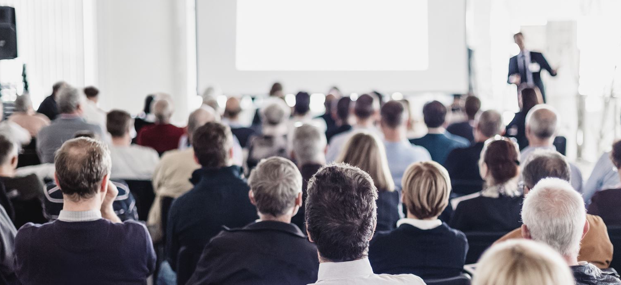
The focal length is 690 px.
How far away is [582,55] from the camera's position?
34.5 feet

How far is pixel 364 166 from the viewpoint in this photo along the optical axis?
137 inches

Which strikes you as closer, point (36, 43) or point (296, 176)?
point (296, 176)

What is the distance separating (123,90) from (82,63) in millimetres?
748

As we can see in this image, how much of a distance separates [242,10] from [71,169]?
697 centimetres

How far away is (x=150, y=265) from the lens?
2291 millimetres

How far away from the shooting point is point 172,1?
10.2 m

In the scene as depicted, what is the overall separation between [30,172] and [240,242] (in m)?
2.03

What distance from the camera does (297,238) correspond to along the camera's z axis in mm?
2307

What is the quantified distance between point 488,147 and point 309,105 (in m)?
3.11

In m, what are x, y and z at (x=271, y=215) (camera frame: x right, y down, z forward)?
(-0.14, 0.26, 2.46)

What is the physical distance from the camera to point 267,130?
512 centimetres

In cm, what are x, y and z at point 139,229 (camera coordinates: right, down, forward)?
(-56, 28, 226)

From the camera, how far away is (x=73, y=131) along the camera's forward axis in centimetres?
504

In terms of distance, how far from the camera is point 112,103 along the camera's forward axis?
405 inches

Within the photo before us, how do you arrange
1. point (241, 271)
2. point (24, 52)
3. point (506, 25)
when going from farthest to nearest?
1. point (506, 25)
2. point (24, 52)
3. point (241, 271)

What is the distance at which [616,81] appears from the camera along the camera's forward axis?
10.2m

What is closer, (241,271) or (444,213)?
(241,271)

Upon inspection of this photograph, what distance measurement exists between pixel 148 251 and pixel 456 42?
25.4 feet

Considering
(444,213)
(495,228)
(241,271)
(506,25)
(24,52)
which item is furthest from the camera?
(506,25)

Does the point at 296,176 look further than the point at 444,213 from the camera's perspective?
No

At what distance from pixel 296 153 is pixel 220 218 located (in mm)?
963

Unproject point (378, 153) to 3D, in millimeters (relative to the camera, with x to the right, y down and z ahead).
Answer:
(344, 55, 3498)
